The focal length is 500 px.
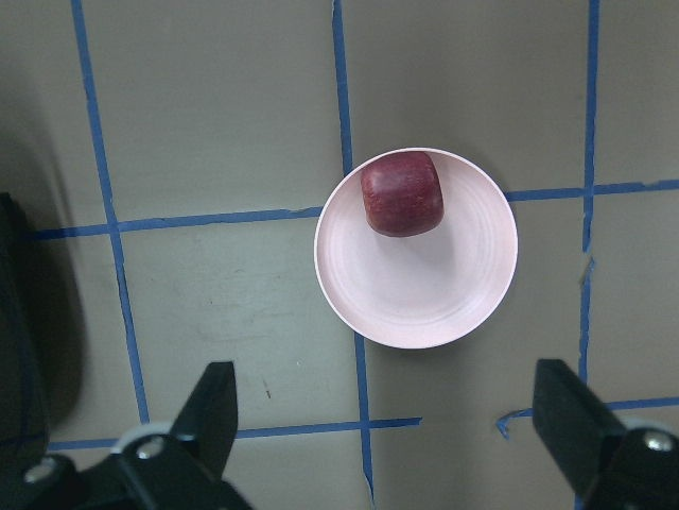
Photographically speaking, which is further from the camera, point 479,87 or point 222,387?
point 479,87

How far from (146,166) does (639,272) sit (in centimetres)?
50.8

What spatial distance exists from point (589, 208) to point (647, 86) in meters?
0.126

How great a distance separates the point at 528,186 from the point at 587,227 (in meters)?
0.075

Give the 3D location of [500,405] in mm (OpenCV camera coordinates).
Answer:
(165, 165, 539)

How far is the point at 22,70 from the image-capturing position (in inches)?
18.26

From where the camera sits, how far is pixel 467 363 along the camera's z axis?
0.529 metres

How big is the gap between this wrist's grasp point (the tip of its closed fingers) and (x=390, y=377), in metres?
0.386

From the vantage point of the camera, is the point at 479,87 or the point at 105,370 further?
the point at 105,370

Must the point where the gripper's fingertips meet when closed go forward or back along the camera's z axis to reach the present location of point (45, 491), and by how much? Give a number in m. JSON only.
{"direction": "back", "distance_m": 0.071}

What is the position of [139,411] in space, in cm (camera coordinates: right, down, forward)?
(-22.6, 17.1, 53.6)

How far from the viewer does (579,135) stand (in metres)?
0.483

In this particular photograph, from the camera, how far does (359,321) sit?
49.7cm

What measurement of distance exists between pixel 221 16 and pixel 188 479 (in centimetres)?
46.0

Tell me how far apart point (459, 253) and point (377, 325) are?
0.363 ft

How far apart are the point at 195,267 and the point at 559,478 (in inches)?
18.26

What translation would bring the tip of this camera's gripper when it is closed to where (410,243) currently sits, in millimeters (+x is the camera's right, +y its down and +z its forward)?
(50, -48, 338)

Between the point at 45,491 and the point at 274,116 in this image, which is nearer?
the point at 45,491

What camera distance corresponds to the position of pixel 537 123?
18.91 inches

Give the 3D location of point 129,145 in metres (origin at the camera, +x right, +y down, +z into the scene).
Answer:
(-0.211, -0.104, 0.479)

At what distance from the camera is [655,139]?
48.4 cm

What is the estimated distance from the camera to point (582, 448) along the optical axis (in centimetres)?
11.5

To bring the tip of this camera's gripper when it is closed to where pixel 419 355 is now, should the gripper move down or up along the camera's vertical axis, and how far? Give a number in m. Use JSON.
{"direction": "down", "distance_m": 0.070}

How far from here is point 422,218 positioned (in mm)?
419

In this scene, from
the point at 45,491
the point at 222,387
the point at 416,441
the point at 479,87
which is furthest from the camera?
the point at 416,441

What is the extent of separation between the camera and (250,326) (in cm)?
51.8

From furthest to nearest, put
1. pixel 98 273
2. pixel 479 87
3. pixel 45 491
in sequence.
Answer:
pixel 98 273, pixel 479 87, pixel 45 491
